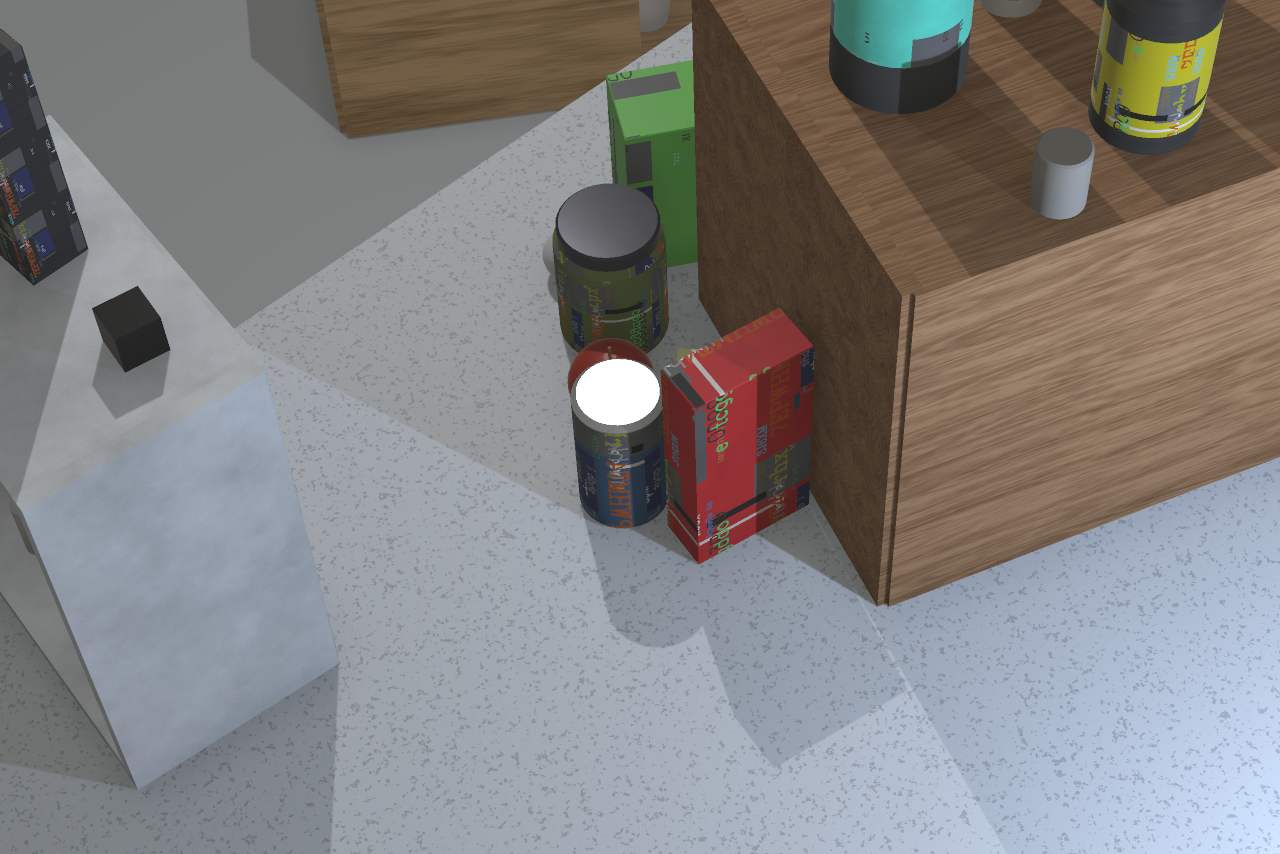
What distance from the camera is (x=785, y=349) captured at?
1.593 m

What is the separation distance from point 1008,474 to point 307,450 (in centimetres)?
52.5

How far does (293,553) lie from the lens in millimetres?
1551

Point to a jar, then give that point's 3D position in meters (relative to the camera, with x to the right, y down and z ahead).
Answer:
[611,267], at (-0.021, -0.116, 1.736)

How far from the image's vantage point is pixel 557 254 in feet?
5.773

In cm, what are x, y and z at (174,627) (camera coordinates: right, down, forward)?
(-29.6, 12.7, 152.2)

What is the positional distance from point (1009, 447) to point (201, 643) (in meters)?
0.545

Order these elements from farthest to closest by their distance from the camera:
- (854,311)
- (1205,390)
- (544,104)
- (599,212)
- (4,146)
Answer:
(544,104)
(599,212)
(1205,390)
(854,311)
(4,146)

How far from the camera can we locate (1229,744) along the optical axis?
5.278 feet

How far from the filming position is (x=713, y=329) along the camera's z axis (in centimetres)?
184.2

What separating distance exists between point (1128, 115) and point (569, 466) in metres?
0.516

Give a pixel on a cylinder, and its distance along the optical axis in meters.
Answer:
[1061,172], 1.415 meters

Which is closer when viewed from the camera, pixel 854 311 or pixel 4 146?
pixel 4 146

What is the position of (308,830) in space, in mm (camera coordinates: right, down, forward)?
(-220, 268, 1594)

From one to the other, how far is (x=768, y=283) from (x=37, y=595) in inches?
22.13

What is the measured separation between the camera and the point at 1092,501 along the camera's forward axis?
1.688 m

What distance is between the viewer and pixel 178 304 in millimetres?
1448

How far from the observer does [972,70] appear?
1.529 m

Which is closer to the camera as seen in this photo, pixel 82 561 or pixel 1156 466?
pixel 82 561
